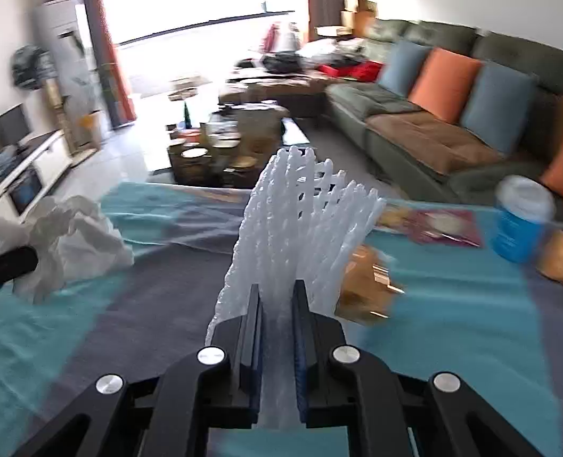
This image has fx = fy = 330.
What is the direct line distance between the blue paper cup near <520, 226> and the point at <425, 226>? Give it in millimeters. 110 mm
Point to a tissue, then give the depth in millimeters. <70, 240>, 163 mm
